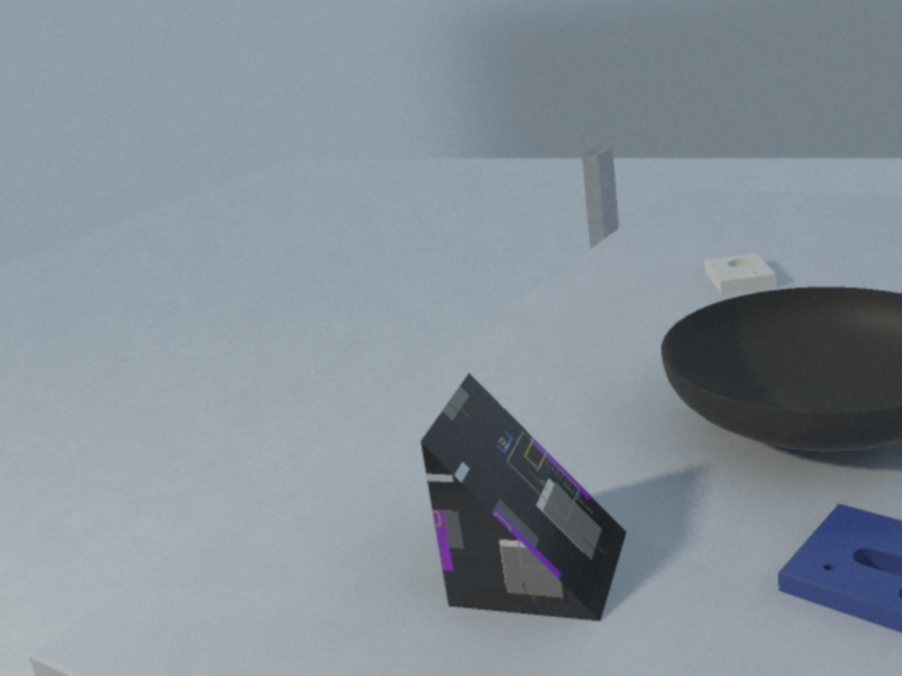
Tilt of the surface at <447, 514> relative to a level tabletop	90 degrees
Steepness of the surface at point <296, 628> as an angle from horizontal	0 degrees
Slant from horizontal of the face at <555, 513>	51 degrees
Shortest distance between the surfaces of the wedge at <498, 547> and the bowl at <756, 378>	10.7 centimeters
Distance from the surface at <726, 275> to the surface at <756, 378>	23.7 centimeters
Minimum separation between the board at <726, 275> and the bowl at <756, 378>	16.9 centimeters
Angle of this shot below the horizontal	22 degrees
